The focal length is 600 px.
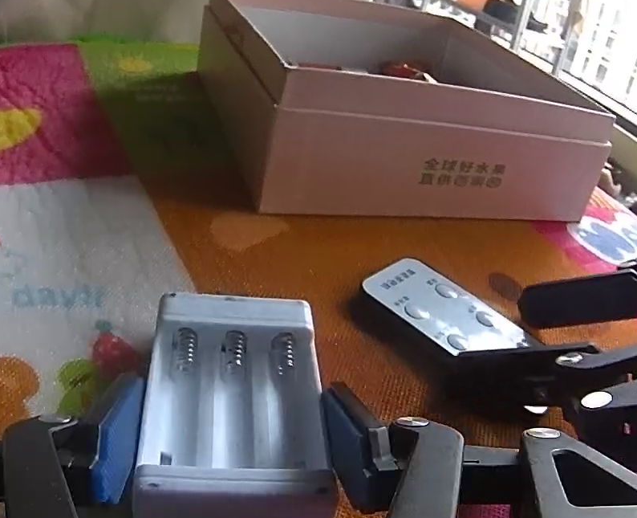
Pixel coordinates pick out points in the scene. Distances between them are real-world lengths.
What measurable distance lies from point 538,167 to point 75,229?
227 mm

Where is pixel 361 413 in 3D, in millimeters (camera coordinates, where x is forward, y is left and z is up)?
(120, -9, -31)

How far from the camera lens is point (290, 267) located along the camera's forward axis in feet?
0.78

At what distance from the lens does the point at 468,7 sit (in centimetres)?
221.5

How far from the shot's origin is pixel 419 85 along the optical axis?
0.821 feet

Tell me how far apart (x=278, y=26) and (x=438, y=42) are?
5.24 inches

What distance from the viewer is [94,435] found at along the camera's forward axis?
98 millimetres

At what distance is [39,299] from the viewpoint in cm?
18.7

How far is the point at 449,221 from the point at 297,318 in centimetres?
15.5

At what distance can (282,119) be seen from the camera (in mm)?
240

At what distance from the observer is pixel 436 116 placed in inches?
10.22

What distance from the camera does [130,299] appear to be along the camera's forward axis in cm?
20.1

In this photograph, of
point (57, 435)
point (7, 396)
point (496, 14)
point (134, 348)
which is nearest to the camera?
point (57, 435)

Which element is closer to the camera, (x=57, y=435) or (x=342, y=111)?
(x=57, y=435)

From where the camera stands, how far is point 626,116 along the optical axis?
2.08m

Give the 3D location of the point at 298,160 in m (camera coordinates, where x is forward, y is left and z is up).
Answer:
(0.253, 0.008, 0.042)

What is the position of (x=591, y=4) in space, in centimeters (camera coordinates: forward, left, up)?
(209.2, -113.6, 100.1)

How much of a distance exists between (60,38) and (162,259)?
307 mm

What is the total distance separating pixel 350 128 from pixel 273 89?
0.04 metres

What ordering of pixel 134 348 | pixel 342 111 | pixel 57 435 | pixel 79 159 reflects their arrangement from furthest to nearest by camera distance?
pixel 79 159 → pixel 342 111 → pixel 134 348 → pixel 57 435

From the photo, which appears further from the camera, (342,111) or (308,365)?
(342,111)

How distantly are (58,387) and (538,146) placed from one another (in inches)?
9.73

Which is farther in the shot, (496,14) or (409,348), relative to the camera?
(496,14)
